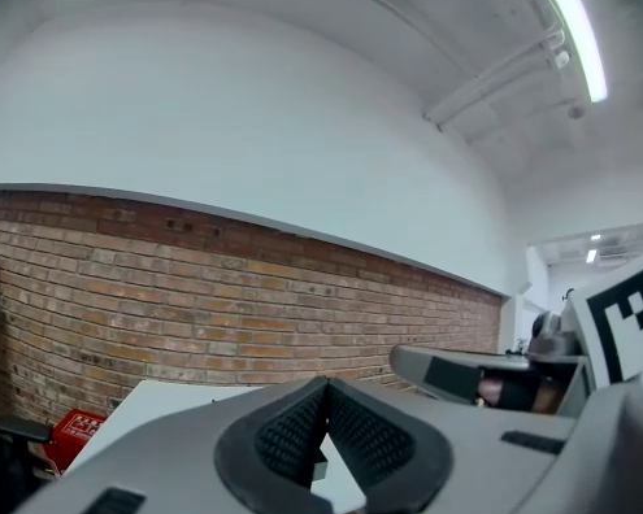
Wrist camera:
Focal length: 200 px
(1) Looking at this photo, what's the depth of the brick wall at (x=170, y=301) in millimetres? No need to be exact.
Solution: About 638 mm.
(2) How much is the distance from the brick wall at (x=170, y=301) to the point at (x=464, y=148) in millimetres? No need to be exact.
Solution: About 2773 mm, straight-line.
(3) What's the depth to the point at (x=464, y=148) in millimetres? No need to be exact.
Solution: Around 1755 mm.
